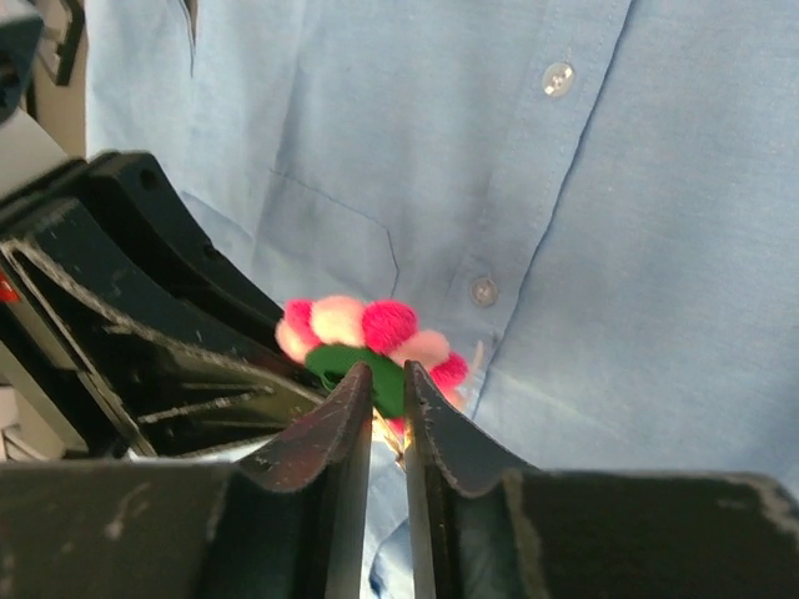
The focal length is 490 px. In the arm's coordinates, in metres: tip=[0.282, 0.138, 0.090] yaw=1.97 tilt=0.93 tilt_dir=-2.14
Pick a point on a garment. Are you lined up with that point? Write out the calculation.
Garment: pixel (587, 215)
Where the gripper would land if lowered vertically: (491, 333)
Error right in the picture ≈ 0.036 m
Error up in the picture ≈ 0.048 m
Picture right, in the arm's axes = (cos(yaw), sin(yaw)) = (cos(1.97), sin(1.97)) = (-0.389, 0.921)
Picture up, in the arm's axes = (-sin(yaw), cos(yaw)) = (-0.921, -0.389)
Move = error right × picture right + error up × picture up = 0.036 × (-0.389, 0.921) + 0.048 × (-0.921, -0.389) = (-0.058, 0.014) m
New position = tip + move = (0.282, 0.138) + (-0.058, 0.014) = (0.224, 0.152) m
Distance to move = √((-0.058)² + 0.014²) = 0.060 m
Lined up (within 0.02 m)? 0.060 ≥ 0.02, so no
